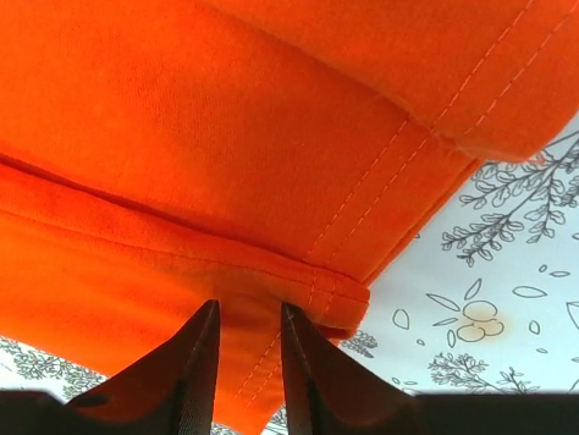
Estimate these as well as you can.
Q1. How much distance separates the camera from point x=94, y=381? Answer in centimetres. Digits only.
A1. 19.3

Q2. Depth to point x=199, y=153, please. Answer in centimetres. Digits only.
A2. 12.4

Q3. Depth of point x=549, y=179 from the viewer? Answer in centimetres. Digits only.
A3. 11.9

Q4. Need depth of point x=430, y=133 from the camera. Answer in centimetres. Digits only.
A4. 11.6

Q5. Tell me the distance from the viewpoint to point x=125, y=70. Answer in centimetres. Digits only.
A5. 11.5

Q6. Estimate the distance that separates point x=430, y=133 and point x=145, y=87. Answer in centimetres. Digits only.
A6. 6.9

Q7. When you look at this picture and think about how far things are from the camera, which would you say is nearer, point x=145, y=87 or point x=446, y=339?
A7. point x=145, y=87

